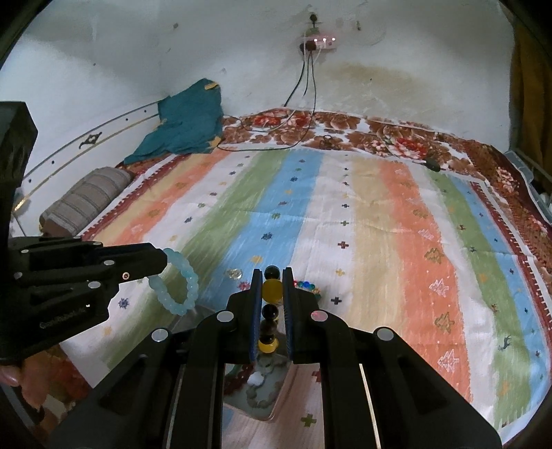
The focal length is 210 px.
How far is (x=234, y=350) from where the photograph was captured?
0.066 metres

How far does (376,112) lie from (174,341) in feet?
3.651

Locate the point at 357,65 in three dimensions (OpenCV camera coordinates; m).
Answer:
(0.382, -0.749, 0.729)

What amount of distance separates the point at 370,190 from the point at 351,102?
2.036 ft

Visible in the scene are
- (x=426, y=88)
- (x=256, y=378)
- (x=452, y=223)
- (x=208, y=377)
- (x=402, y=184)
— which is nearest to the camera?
(x=208, y=377)

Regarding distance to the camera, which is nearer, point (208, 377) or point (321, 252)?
point (208, 377)

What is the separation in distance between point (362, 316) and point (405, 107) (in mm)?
1004

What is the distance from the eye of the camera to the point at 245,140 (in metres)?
0.861

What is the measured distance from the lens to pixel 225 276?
1.104 ft

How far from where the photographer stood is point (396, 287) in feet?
0.955

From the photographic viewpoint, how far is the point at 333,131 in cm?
84.5

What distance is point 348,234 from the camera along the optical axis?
1.281ft

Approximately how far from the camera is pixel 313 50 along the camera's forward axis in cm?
69.9

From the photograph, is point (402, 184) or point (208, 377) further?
point (402, 184)

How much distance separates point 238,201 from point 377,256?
33.4 centimetres

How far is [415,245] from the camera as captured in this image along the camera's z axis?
0.352 meters

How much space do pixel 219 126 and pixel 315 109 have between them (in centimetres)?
48.7

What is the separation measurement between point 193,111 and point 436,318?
1.221 m

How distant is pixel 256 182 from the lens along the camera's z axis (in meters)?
0.577

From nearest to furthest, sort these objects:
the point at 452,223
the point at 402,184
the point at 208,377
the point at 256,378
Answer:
1. the point at 208,377
2. the point at 256,378
3. the point at 452,223
4. the point at 402,184

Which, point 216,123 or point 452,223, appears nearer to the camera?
point 452,223

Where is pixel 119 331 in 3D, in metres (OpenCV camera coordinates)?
(-0.247, 0.167, 0.237)

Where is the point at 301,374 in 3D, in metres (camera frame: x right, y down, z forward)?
(0.030, 0.173, 0.202)
